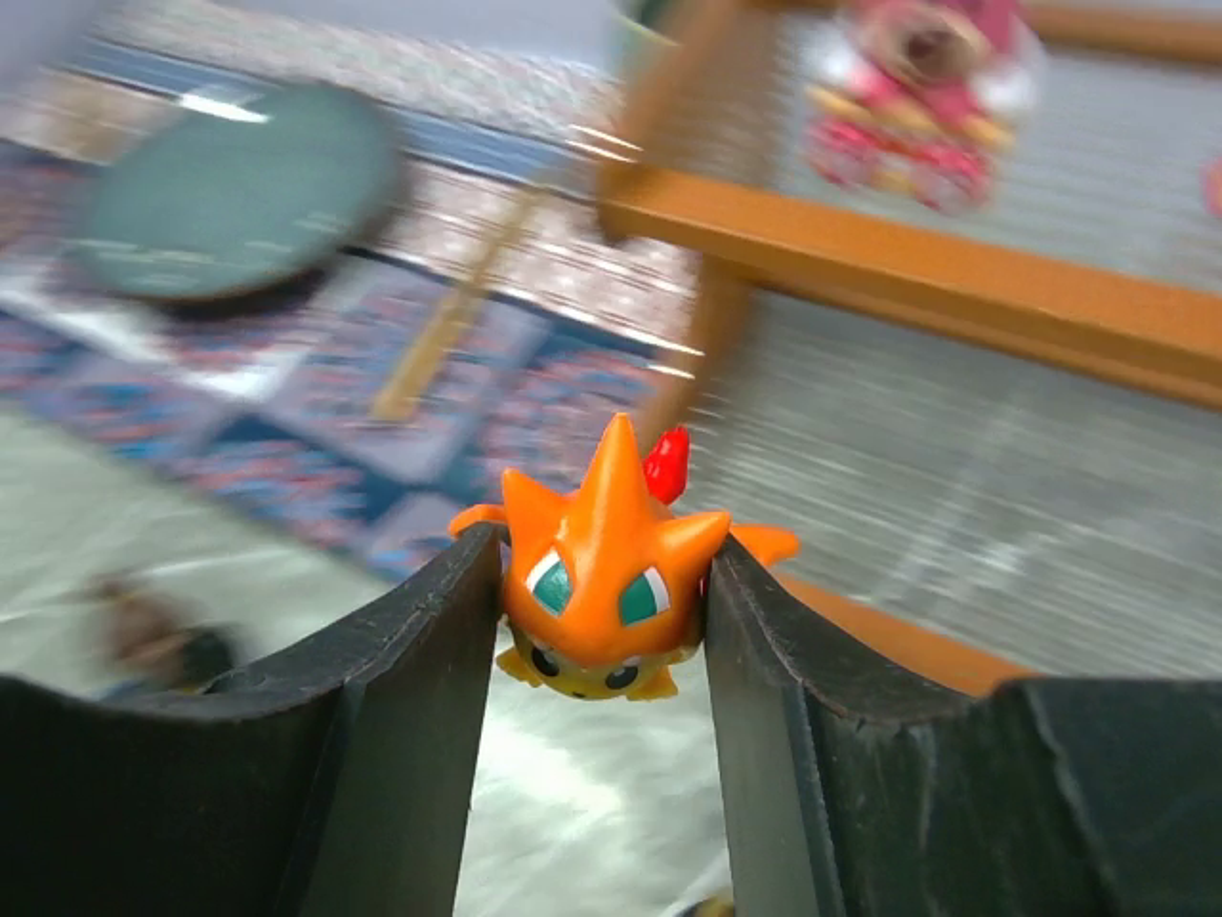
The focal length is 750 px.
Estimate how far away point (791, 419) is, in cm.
35.0
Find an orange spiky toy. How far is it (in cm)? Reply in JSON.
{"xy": [600, 593], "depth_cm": 12.2}
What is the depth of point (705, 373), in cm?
35.1
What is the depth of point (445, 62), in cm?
56.1
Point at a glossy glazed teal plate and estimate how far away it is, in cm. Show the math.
Location: (249, 191)
Edge pixels: (80, 218), (397, 171)
Apparent size = √((397 - 80)² + (218 - 171)²) = 320 px
Physical size ≈ 20.1 cm
Distance from the camera = focal length × physical size / apparent size = 750 × 20.1 / 320 = 47.1 cm
